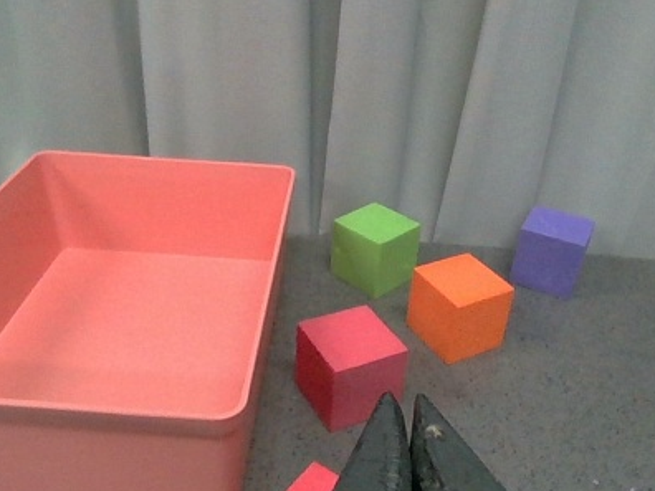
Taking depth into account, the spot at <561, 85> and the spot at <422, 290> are twenty-seven centimetres apart.
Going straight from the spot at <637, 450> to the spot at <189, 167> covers forty-five centimetres.
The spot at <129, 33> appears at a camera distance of sixty-seven centimetres.
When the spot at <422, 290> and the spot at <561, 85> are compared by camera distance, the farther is the spot at <561, 85>.
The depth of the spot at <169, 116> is sixty-nine centimetres.
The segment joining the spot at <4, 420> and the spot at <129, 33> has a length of forty-four centimetres.
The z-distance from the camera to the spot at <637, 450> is forty-seven centimetres.
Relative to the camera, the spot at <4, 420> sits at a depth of thirty-five centimetres.
